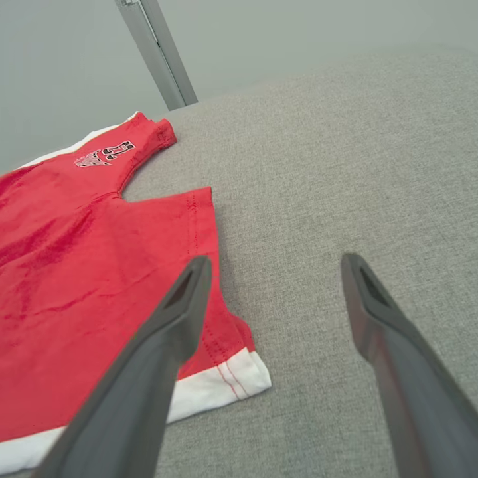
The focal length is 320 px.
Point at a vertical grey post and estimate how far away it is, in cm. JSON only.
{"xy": [145, 18], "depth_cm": 59.5}
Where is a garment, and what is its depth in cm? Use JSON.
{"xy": [6, 294], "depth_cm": 20.8}
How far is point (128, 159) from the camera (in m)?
0.304
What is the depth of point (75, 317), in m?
0.191
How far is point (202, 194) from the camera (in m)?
0.215
